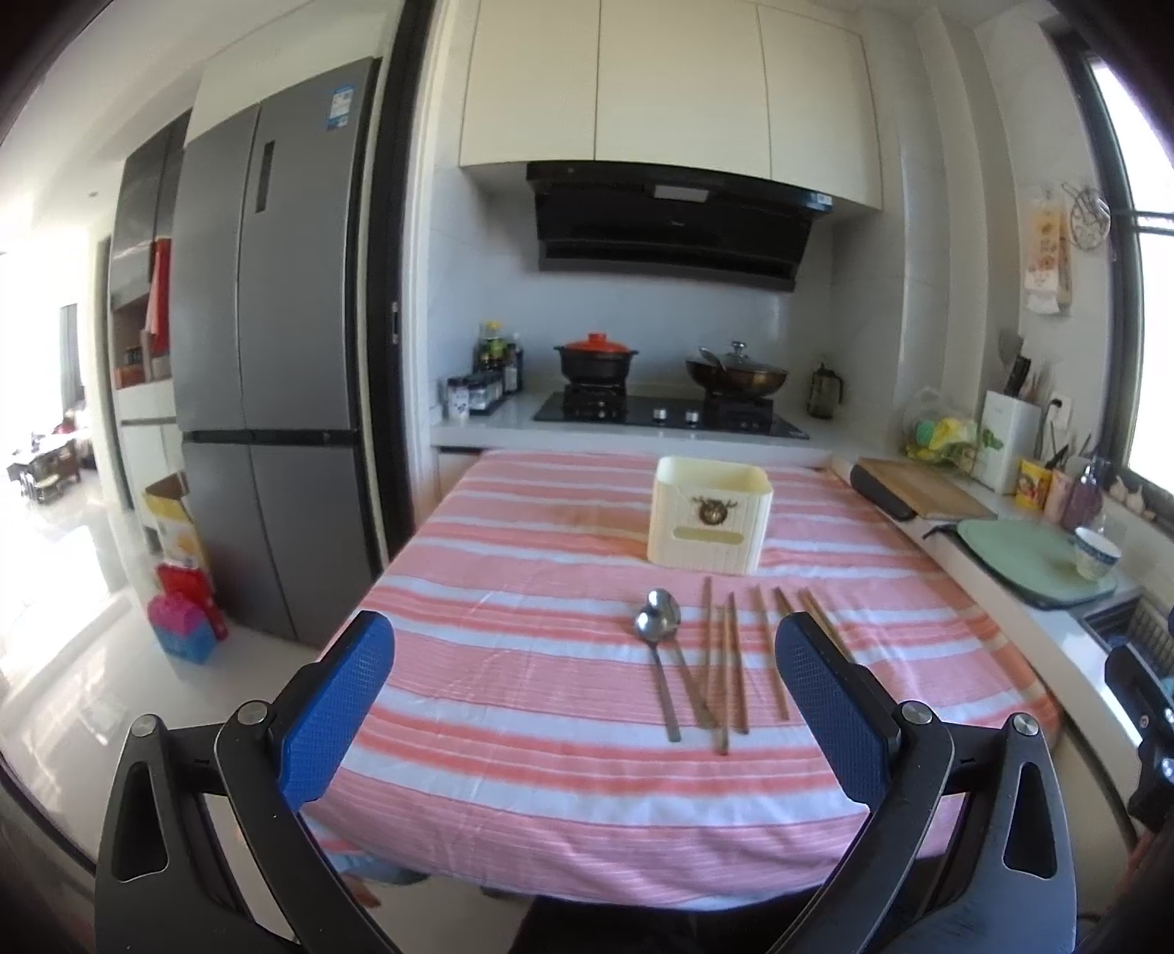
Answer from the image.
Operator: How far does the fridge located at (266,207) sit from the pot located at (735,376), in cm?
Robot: It's about 139.2 cm.
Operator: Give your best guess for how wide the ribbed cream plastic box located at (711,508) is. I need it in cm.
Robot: About 15.7 cm, judging by the image.
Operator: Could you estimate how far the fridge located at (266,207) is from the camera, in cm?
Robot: The depth is 82.8 cm.
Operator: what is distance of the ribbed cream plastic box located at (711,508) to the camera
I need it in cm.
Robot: Roughly 57.1 cm from the viewpoint.
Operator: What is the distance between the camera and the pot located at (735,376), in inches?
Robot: Roughly 45.7 in from the viewpoint.
